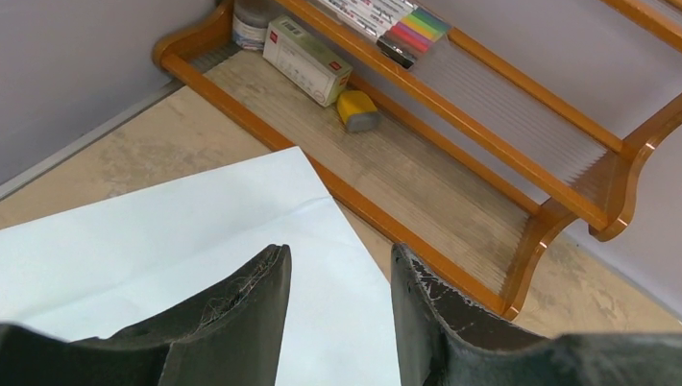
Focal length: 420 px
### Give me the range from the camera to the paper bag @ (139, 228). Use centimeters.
Approx. 26.6 cm

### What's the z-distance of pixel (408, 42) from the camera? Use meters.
Approx. 0.392 m

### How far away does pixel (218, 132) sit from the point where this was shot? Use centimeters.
Approx. 45.8 cm

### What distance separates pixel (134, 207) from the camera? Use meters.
Approx. 0.270 m

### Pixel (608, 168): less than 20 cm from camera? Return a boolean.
False

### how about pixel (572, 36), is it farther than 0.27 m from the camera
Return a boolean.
True

